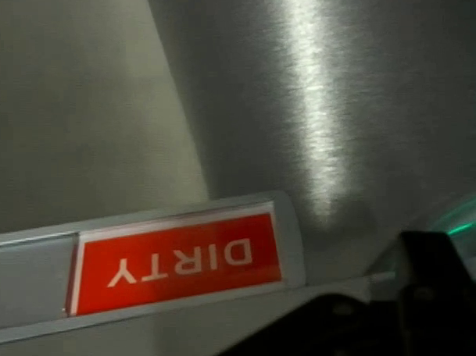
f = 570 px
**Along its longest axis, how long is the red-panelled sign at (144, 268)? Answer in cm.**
My estimate is 7.7 centimeters.

